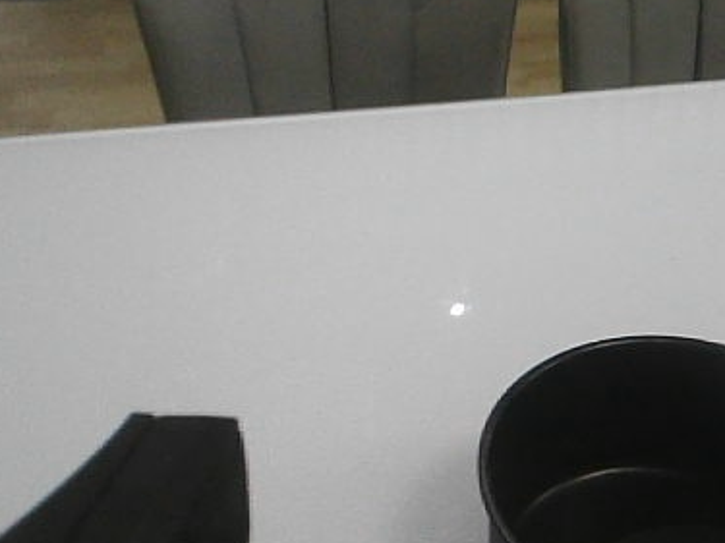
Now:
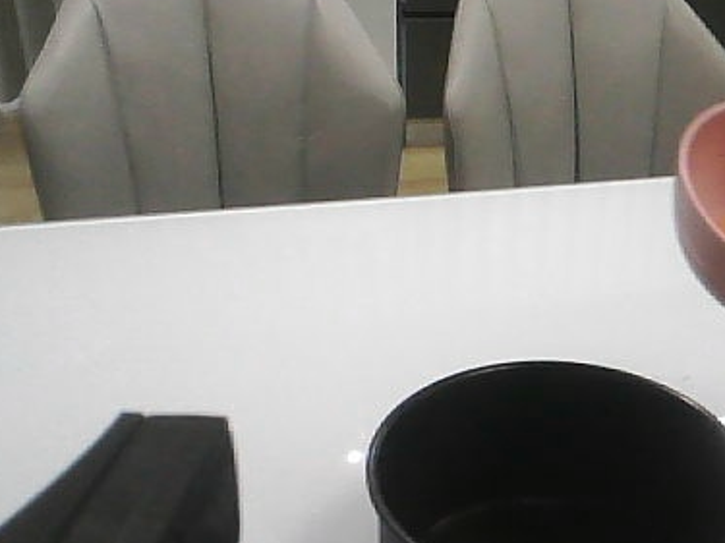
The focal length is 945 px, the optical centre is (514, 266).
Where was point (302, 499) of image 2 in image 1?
[412, 451]
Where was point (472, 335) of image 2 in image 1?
[585, 265]
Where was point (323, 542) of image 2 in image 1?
[433, 500]
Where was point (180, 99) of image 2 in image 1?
out of view
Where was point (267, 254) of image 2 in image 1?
[377, 163]
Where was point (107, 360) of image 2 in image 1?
[223, 284]
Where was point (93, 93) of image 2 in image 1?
out of view
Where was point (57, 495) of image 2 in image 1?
on the gripper
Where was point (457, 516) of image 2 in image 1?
[566, 482]
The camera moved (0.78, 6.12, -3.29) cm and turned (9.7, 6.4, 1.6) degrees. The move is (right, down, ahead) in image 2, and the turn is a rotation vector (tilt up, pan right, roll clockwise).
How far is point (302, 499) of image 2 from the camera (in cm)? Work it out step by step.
In image 1: (412, 451)
Lens distortion: small
Corrected for the turn = (412, 451) rotated by (-9.7, -6.4, -1.6) degrees = (303, 635)
Shift in y = 635 - 499 = 136 px
Pixels from centre = 635 - 266 = 369 px
Depth = (focal length * move down - pixels from centre * move ahead) / shift = (945 * 6.12 - 369 * (-3.29)) / 136 = (5783.4 - (-1214.01)) / 136 = 6997.41 / 136 = 51.5 cm
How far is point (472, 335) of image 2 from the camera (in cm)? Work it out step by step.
In image 1: (585, 265)
Lens distortion: small
Corrected for the turn = (585, 265) rotated by (-9.7, -6.4, -1.6) degrees = (482, 426)
Shift in y = 426 - 335 = 91 px
Pixels from centre = 426 - 266 = 160 px
Depth = (focal length * move down - pixels from centre * move ahead) / shift = (945 * 6.12 - 160 * (-3.29)) / 91 = (5783.4 - (-526.4)) / 91 = 6309.8 / 91 = 69.3 cm
